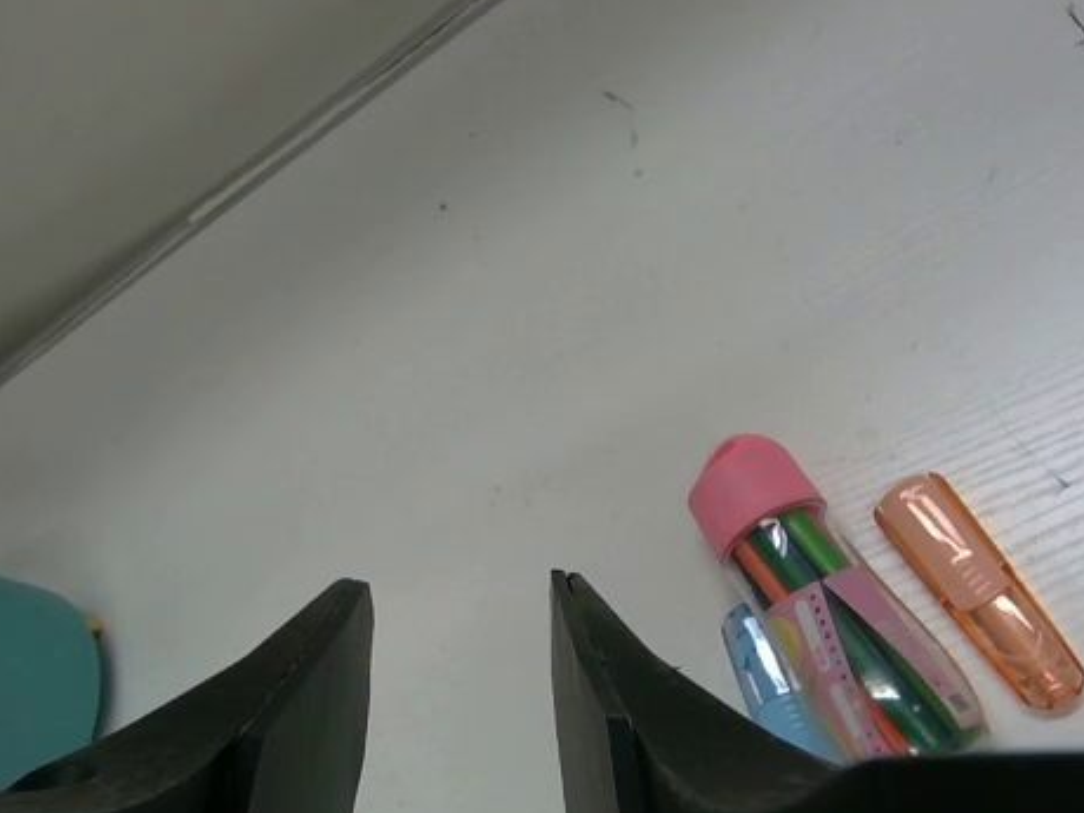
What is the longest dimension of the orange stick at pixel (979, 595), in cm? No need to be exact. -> Approximately 9 cm
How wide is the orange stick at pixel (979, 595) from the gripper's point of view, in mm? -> Approximately 23 mm
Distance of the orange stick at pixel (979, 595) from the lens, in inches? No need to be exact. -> Approximately 12 in
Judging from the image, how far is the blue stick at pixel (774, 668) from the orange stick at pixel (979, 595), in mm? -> Approximately 69 mm
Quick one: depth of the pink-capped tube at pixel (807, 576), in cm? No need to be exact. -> Approximately 30 cm
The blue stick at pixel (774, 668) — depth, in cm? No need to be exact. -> Approximately 32 cm
